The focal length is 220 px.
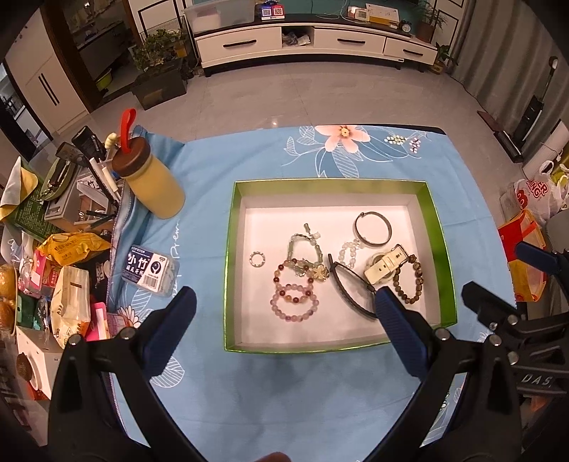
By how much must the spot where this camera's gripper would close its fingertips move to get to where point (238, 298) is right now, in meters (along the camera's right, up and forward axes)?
(-0.058, -0.059, 0.134)

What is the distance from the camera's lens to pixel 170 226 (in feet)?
1.088

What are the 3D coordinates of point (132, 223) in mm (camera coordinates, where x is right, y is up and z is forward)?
(-243, 3, 289)

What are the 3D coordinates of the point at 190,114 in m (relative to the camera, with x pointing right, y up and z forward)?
(-0.592, 0.696, 1.157)

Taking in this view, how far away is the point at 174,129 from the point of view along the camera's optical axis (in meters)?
1.107

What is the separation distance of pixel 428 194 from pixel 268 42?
1.579m

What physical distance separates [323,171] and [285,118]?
2.910 feet

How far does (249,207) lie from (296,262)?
111 mm

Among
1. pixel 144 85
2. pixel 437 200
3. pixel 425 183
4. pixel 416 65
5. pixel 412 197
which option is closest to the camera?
pixel 425 183

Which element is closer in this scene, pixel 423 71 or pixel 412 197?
pixel 412 197

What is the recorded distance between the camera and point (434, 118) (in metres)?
1.149

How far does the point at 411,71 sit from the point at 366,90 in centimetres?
86.2

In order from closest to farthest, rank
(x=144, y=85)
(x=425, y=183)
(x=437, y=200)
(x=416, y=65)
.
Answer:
1. (x=425, y=183)
2. (x=437, y=200)
3. (x=144, y=85)
4. (x=416, y=65)

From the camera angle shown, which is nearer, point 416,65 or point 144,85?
point 144,85

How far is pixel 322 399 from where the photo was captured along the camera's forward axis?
0.221 m

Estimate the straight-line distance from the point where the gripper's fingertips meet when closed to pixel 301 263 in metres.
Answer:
0.169

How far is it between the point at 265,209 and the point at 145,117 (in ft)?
4.880

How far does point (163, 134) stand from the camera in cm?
109.7

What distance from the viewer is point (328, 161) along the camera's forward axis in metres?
0.379

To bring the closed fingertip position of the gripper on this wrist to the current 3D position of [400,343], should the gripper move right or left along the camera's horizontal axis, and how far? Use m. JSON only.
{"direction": "right", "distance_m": 0.051}

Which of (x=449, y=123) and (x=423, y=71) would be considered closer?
(x=449, y=123)

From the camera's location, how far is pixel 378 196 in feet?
1.003

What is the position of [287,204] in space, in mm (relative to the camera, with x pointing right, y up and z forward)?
(4, 31, 327)

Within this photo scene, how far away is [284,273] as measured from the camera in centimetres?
29.5

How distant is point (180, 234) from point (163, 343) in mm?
283

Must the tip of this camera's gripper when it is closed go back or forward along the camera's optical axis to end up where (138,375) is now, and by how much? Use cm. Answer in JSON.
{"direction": "back", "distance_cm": 8.6}

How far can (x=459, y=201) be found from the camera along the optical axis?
1.112 feet
